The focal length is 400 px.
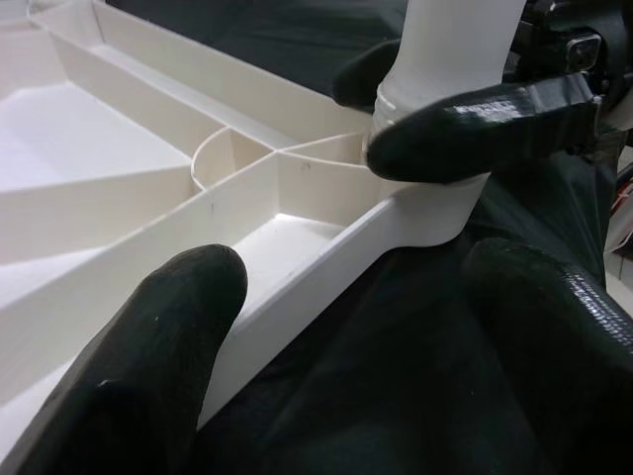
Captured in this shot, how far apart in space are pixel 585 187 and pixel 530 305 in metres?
0.176

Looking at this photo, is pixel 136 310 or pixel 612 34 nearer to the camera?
pixel 136 310

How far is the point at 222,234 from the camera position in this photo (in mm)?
151

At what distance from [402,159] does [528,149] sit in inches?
1.45

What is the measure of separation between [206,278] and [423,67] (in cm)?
9.4

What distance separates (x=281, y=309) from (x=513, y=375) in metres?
0.055

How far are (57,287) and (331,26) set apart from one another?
30.3cm

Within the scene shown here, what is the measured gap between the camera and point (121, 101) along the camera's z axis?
0.233 metres

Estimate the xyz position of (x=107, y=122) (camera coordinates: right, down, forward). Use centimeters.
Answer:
(-12.4, -6.7, 22.9)

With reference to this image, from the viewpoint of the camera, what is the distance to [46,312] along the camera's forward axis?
4.14 inches

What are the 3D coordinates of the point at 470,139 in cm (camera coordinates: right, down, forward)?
(4.1, -2.7, 11.0)

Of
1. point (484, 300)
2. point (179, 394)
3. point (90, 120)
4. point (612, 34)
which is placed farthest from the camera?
point (90, 120)

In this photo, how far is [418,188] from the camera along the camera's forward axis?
0.445 feet

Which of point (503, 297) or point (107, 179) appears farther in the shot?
point (107, 179)

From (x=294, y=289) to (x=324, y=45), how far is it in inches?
9.87

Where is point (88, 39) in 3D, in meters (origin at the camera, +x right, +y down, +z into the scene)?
(-0.186, -0.158, 0.314)

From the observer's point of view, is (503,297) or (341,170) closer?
(503,297)

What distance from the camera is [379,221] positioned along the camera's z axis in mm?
135

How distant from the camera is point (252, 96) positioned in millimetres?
242

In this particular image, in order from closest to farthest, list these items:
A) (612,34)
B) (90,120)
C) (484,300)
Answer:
(484,300)
(612,34)
(90,120)

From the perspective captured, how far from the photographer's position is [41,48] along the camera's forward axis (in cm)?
25.3

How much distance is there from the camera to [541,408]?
0.227ft

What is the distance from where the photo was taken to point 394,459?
4.01 inches
